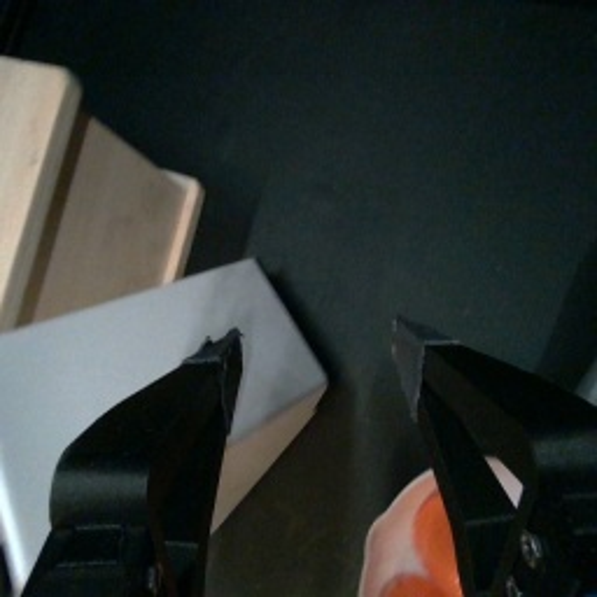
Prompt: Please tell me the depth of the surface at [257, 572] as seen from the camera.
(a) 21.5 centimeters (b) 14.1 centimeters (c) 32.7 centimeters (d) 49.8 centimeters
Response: a

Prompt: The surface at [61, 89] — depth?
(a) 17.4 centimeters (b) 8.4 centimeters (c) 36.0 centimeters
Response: a

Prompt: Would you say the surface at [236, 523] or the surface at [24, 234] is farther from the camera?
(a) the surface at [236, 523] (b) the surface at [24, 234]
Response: a

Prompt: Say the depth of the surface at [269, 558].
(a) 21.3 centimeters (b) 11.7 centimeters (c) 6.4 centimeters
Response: a

